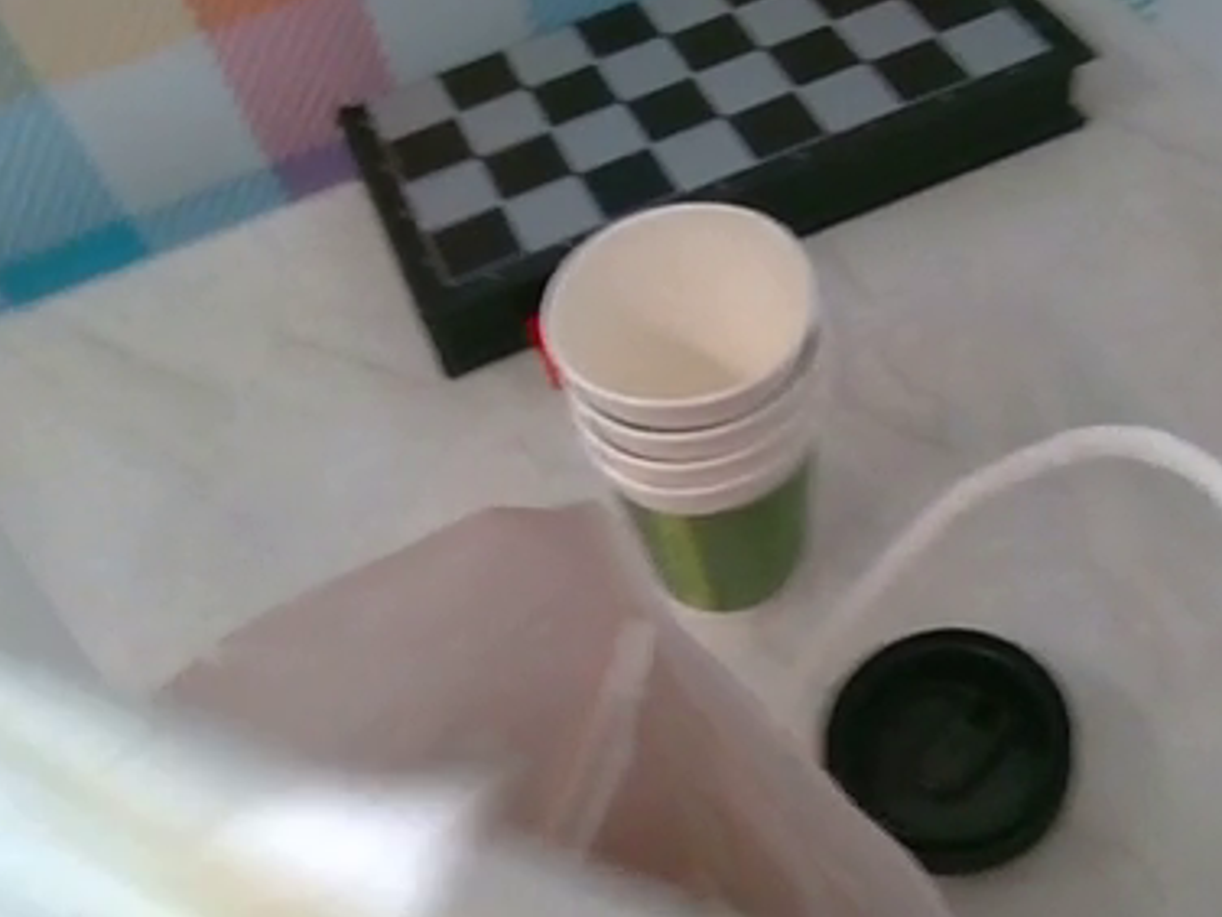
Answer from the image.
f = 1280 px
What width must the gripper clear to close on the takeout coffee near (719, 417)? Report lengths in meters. I'd say 0.080 m.
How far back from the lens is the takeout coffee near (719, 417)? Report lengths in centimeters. Close to 39.8 cm.
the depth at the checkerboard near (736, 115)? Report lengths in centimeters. Roughly 63.8 cm.
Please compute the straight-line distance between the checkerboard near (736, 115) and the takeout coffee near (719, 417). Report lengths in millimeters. That's roughly 303 mm.
